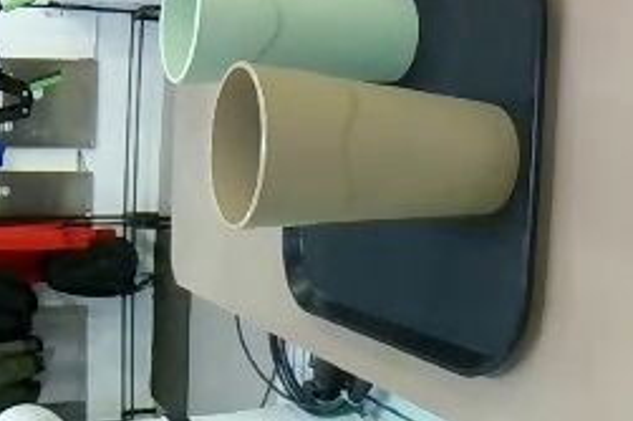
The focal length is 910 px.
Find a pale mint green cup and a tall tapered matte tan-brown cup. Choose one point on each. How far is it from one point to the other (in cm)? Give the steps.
Pale mint green cup: pixel (233, 8), depth ≈ 51.8 cm
Tall tapered matte tan-brown cup: pixel (306, 147), depth ≈ 43.3 cm
Gap in the image plane ≈ 11.2 cm
Depth gap = 51.8 - 43.3 = 8.5 cm
Distance = √(gap in the image plane² + depth gap²) = √(11.2² + 8.5²) = 14.1 cm
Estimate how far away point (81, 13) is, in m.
4.079
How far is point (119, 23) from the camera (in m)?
4.163
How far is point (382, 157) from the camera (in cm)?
45.8
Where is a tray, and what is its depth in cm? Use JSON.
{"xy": [442, 288], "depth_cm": 58.0}
